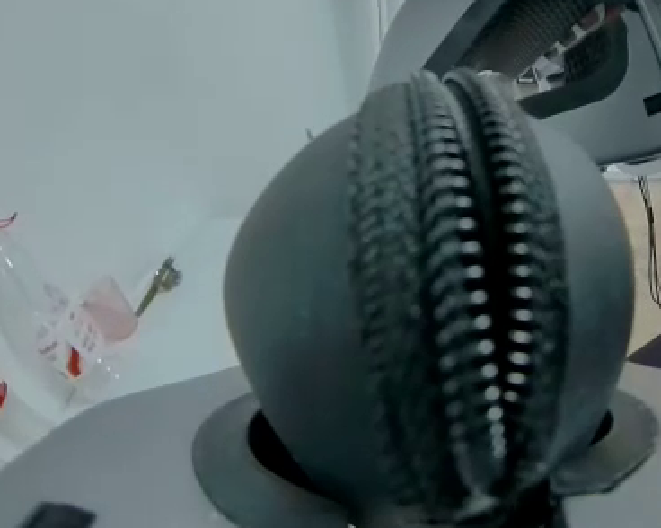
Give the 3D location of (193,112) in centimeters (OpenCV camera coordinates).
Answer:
(-40.5, -39.0, 69.6)

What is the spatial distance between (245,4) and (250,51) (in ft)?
0.58

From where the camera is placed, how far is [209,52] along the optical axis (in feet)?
2.27

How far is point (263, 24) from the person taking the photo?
88.4 centimetres

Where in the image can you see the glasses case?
(430, 293)

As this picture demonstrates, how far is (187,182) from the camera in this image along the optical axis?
2.367 feet

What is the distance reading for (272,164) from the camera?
110.6cm

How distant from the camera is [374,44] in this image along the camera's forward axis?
1.47m

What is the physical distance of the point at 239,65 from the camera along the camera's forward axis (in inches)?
32.70

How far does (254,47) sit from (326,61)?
0.85 m

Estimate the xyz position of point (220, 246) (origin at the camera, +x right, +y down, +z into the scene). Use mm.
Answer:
(-263, -35, 674)

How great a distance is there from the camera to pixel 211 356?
1.491ft

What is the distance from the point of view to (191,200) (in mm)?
741
